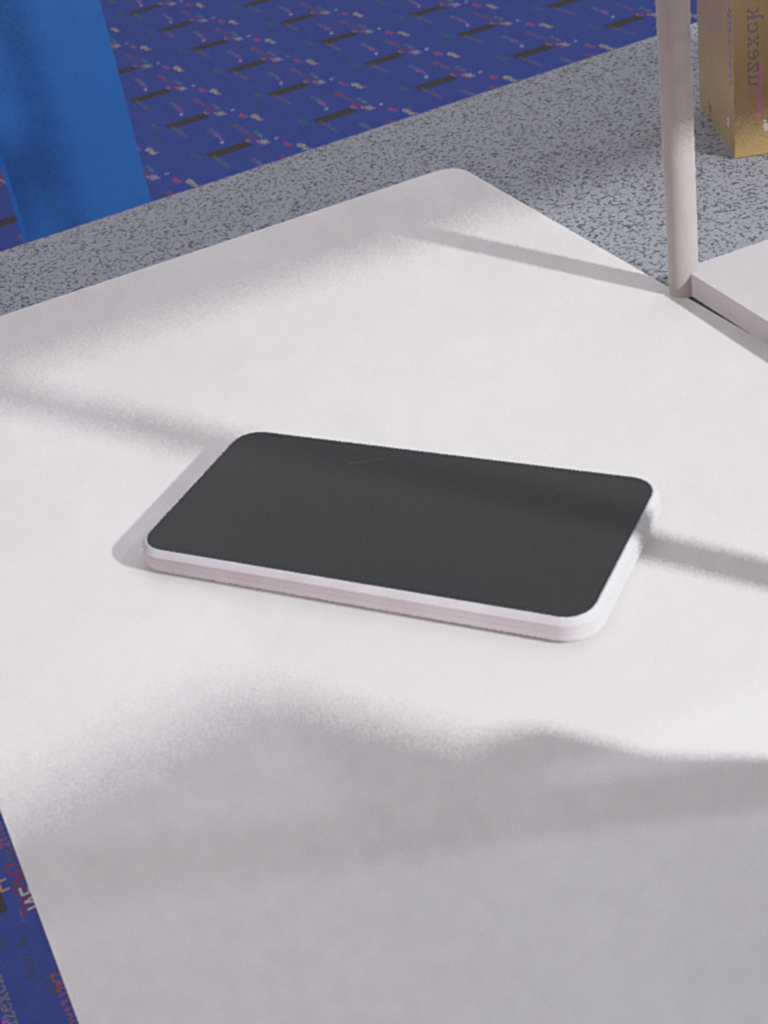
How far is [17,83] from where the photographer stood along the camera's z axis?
1964 mm

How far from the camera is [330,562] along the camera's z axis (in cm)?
42.0

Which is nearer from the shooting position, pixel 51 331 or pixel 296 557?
pixel 296 557

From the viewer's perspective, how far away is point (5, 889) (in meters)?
1.237

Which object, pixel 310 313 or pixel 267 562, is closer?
pixel 267 562

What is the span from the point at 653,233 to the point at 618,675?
10.58 inches

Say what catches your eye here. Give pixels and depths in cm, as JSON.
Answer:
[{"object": "phone", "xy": [412, 532], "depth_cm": 42.6}]

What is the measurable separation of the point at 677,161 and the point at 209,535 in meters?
0.212

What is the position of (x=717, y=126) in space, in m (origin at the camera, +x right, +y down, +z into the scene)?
(0.151, -0.175, 0.661)

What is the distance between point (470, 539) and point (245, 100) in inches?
102.08

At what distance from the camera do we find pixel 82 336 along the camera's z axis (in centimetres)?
58.6

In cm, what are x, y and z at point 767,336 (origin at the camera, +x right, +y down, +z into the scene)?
(13.1, -6.0, 49.7)

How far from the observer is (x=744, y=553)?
407 mm

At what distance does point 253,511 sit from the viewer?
1.468 feet

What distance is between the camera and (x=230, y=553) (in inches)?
16.96

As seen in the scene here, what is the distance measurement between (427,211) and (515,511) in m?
0.249

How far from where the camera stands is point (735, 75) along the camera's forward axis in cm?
61.5

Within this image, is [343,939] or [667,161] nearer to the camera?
[343,939]
